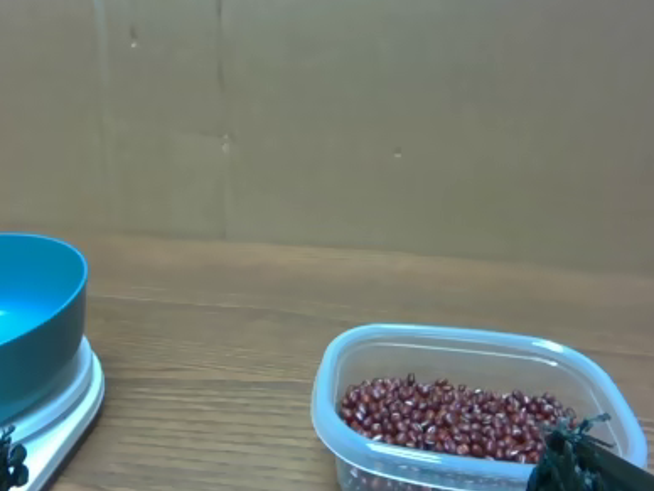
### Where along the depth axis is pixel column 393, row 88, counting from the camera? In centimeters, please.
Roughly 57.1 cm.

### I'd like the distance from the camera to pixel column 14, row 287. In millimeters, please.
385 mm from the camera.

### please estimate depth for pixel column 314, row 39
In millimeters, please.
Roughly 561 mm.

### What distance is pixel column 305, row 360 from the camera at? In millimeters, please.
That's 436 mm.

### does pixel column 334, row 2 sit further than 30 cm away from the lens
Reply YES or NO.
YES.

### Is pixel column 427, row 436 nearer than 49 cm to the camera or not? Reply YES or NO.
YES.

